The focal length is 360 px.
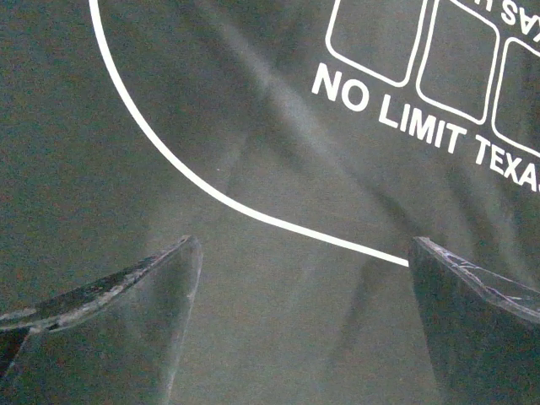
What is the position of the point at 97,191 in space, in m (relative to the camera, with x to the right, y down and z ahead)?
(-0.093, -0.006, 0.206)

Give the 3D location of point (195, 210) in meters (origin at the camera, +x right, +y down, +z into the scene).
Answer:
(-0.043, 0.005, 0.219)

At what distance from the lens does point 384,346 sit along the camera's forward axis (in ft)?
0.807

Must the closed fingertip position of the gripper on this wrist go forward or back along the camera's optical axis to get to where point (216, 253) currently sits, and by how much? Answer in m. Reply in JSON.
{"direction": "forward", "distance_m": 0.072}

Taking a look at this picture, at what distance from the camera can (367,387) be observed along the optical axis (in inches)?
9.48

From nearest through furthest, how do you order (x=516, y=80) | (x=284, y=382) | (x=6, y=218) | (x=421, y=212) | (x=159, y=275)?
1. (x=159, y=275)
2. (x=6, y=218)
3. (x=284, y=382)
4. (x=421, y=212)
5. (x=516, y=80)

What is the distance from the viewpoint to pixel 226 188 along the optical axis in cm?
22.4

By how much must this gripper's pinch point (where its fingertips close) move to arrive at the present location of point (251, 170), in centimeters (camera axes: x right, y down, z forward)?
(-2.4, -3.8, 8.0)

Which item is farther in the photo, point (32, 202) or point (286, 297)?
point (286, 297)

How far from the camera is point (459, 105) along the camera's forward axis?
276 mm

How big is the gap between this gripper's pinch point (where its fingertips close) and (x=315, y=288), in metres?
0.096

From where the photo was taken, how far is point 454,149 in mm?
272

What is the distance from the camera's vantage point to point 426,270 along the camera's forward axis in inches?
4.81

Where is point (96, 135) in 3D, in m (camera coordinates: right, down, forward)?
(-0.094, -0.037, 0.208)

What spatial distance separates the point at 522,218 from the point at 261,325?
23.7cm

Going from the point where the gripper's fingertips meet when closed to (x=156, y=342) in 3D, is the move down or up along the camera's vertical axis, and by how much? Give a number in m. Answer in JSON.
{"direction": "down", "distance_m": 0.024}

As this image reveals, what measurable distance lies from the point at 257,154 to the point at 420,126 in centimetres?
12.9

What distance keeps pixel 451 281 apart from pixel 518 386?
35mm

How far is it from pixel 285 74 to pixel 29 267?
7.15 inches

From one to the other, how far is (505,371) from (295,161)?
180 mm

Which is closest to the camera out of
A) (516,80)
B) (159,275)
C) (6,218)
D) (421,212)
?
(159,275)

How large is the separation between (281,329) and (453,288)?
0.147m

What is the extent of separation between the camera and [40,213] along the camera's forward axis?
7.83 inches

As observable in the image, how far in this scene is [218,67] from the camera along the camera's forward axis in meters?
0.228

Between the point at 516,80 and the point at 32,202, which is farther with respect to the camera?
the point at 516,80

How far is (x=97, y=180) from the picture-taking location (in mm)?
207

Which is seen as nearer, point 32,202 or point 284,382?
point 32,202
